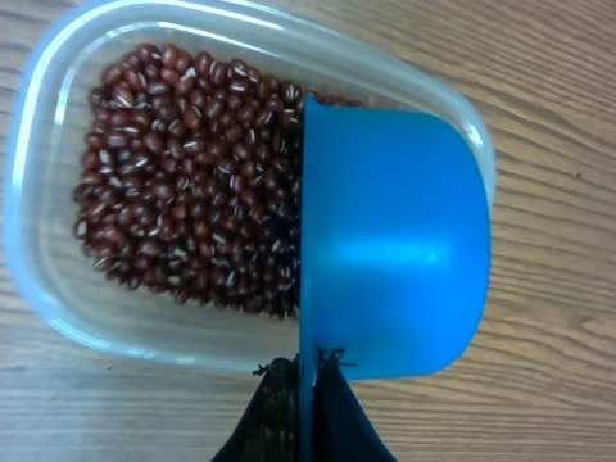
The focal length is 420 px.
Prompt: What is the distance between the camera and pixel x=434, y=386?
A) 572 mm B) 269 mm C) 1213 mm
Response: B) 269 mm

Prompt: Where along the depth axis is pixel x=157, y=270, counting from the camera?
A) 72 mm B) 157 mm C) 33 mm D) 341 mm
Response: B) 157 mm

Prompt: I need to know which is nearer the camera, pixel x=86, y=257 or pixel x=549, y=193.
A) pixel x=549, y=193 B) pixel x=86, y=257
Response: B) pixel x=86, y=257

Prompt: How far into the scene is pixel x=135, y=331, counting from the camera?
A) 252 mm B) 143 mm
Response: B) 143 mm

Prompt: So how far away from us is pixel x=425, y=27 in this picture?
A) 62 mm B) 210 mm C) 387 mm D) 114 mm
Response: B) 210 mm

Prompt: Camera distance of pixel x=386, y=438?
A) 270 mm B) 473 mm
Response: A) 270 mm

Prompt: Please compute the straight-line distance between pixel x=386, y=438 and pixel x=549, y=193.
A) 188 mm B) 324 mm
Response: A) 188 mm

